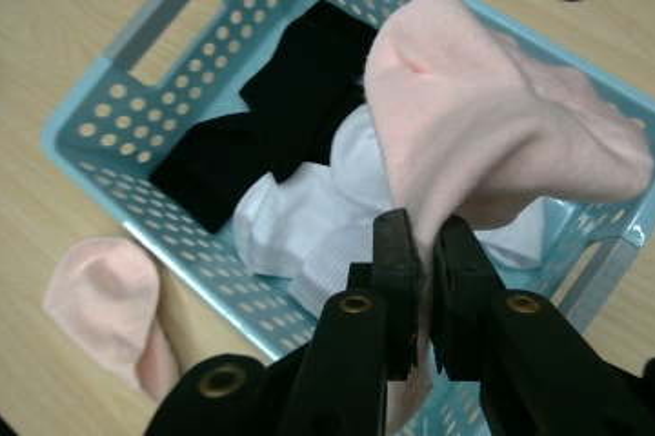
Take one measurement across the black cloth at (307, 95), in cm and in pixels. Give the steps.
Actual span: about 18.9 cm
Edges: (193, 215), (371, 28)
Span in pixels = sqrt((371 - 193)^2 + (215 - 28)^2) = 258 px
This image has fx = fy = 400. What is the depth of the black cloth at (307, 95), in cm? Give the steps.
Distance = focal length * actual span / span in pixels = 400 * 18.9 / 258 = 29.3 cm
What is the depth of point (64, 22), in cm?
34.7
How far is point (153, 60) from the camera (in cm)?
32.7
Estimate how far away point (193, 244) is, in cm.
24.0
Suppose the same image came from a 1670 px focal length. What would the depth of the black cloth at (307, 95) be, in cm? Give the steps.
Distance = focal length * actual span / span in pixels = 1670 * 18.9 / 258 = 122.3 cm
